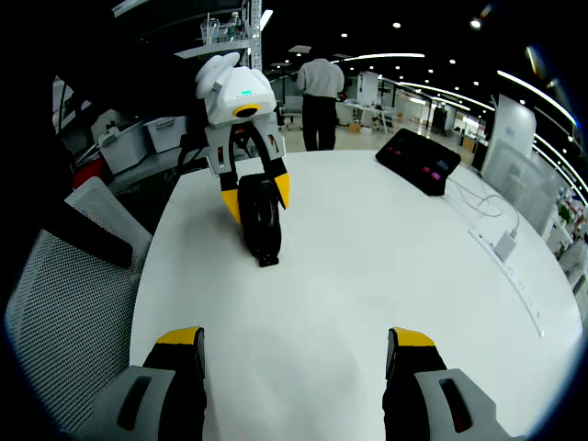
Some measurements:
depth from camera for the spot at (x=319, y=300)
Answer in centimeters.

18.9 cm

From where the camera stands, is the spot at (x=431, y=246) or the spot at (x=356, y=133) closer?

the spot at (x=431, y=246)

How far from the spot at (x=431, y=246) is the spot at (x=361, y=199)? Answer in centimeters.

14.6 cm

